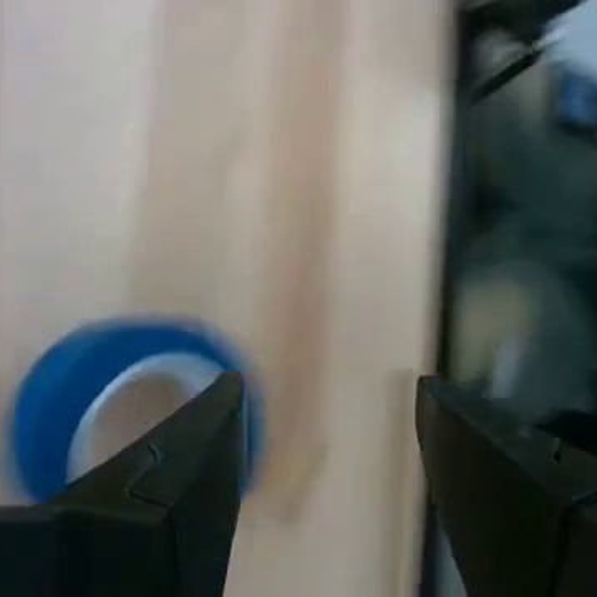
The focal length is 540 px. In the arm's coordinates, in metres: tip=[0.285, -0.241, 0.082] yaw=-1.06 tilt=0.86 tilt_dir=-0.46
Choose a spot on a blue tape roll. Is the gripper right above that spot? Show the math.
Blue tape roll: pixel (111, 350)
Spot straight below the gripper: (157, 384)
Offset right in the picture ≈ -0.020 m
Offset up in the picture ≈ 0.010 m
Picture right, in the arm's axes = (cos(yaw), sin(yaw)) = (cos(-1.06), sin(-1.06)) = (0.489, -0.872)
Picture up, in the arm's axes = (-sin(yaw), cos(yaw)) = (0.872, 0.489)
Move = offset right × picture right + offset up × picture up = -0.020 × (0.489, -0.872) + 0.010 × (0.872, 0.489) = (-0.001, 0.022) m
Goal = tip + move = (0.285, -0.241) + (-0.001, 0.022) = (0.284, -0.219) m
Distance to move = √((-0.001)² + 0.022²) = 0.022 m
Lined up (within 0.02 m)? 0.022 ≥ 0.02, so no
